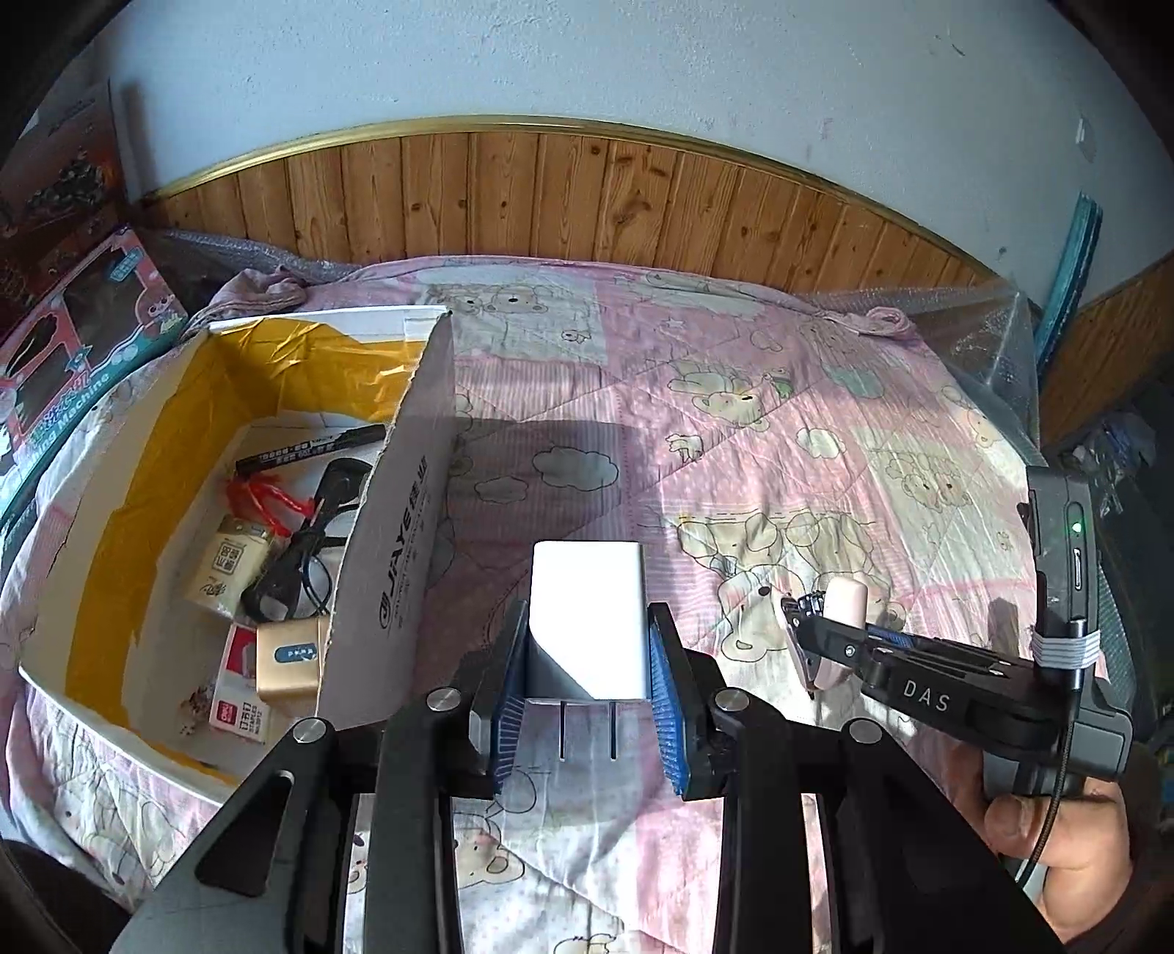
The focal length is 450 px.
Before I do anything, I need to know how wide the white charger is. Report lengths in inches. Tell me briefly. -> Maybe 1.2 inches.
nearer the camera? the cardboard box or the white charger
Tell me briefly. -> The white charger, I think.
